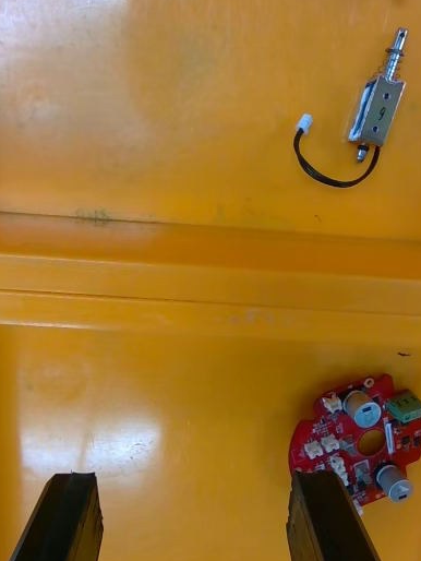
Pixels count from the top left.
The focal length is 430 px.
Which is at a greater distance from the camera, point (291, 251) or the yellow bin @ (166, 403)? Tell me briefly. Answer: The yellow bin @ (166, 403) is further away.
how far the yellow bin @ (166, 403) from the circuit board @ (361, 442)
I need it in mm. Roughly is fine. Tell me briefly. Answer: Just about 125 millimeters.
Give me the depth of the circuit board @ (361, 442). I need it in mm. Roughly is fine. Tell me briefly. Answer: I'd say 270 millimeters.
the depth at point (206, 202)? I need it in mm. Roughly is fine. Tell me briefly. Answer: It's about 226 millimeters away.
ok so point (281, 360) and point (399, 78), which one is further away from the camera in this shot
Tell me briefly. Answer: It's point (281, 360).
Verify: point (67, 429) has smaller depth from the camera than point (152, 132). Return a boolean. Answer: False
